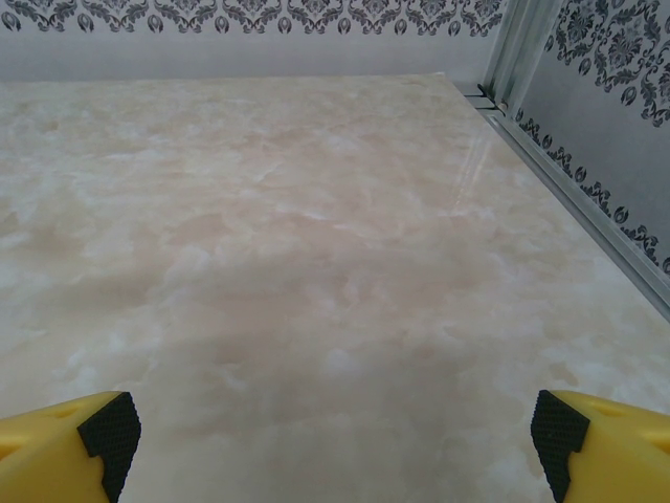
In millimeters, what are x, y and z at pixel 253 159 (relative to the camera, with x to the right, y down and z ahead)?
(-61, -73, 311)

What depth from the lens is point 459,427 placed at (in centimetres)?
18.0

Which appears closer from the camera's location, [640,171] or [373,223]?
[373,223]

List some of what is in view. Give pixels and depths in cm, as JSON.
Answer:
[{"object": "aluminium frame rail", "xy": [579, 204], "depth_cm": 33.0}]

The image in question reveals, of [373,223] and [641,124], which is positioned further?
[641,124]

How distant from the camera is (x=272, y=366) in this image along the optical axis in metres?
0.194

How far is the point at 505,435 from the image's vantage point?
0.588 feet

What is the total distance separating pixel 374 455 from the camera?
0.169m

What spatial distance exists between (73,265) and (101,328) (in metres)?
0.050

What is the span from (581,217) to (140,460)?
32.7 cm

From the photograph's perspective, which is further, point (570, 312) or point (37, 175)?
point (37, 175)

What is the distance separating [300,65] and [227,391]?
352mm

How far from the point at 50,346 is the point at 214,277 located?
0.270ft

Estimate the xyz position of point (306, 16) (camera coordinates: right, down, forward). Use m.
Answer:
(-0.028, -0.230, 0.393)

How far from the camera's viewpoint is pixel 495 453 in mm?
173

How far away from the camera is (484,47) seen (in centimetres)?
45.3

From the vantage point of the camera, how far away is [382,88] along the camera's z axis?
415mm

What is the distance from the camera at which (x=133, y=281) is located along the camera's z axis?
22.2 cm
